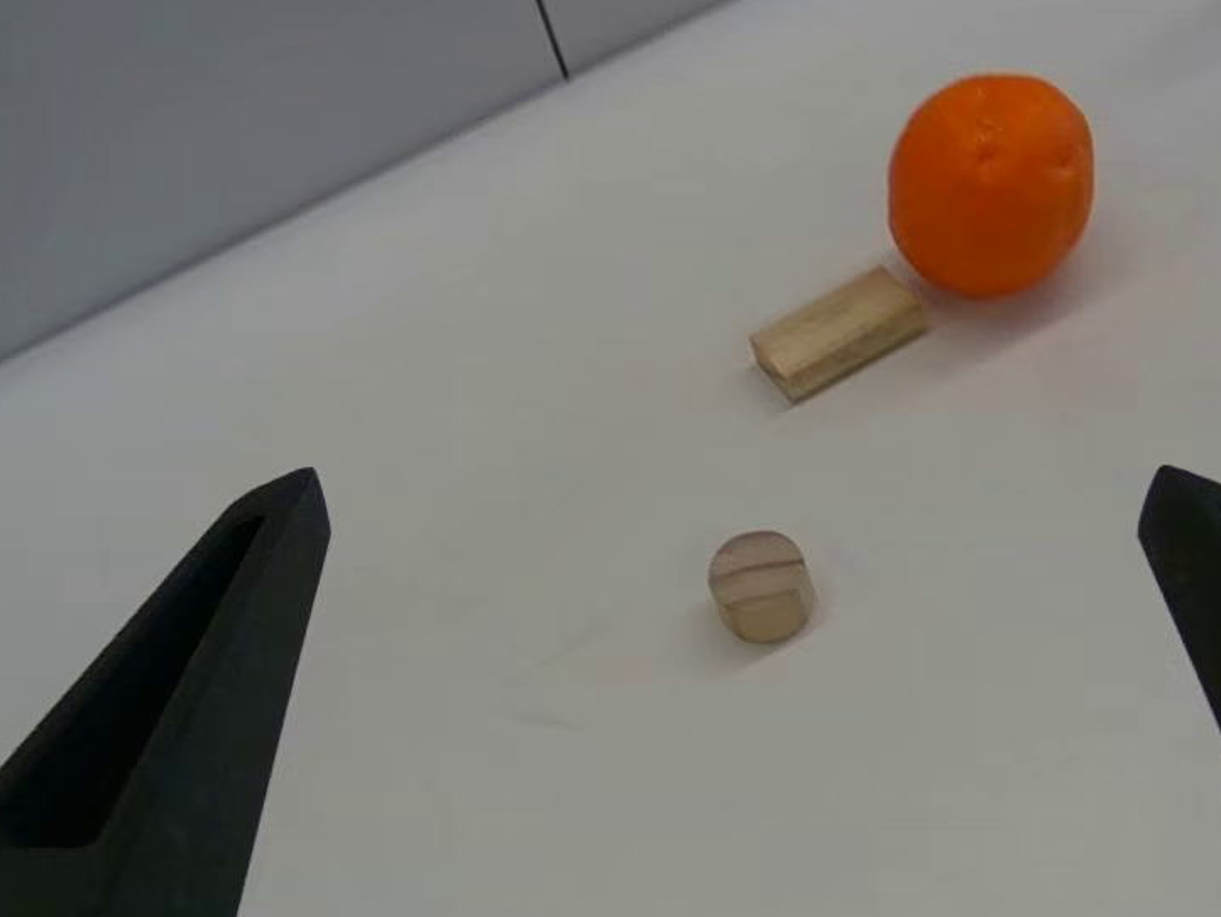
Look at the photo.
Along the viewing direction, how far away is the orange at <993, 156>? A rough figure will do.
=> 14 inches or so.
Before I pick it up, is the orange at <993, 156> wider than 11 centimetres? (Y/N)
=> N
